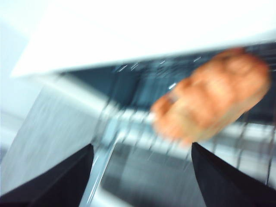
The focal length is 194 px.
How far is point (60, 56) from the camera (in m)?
0.157
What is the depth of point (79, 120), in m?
0.478
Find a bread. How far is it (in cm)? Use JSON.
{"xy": [211, 101], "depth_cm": 15.4}
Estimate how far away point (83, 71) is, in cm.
28.6
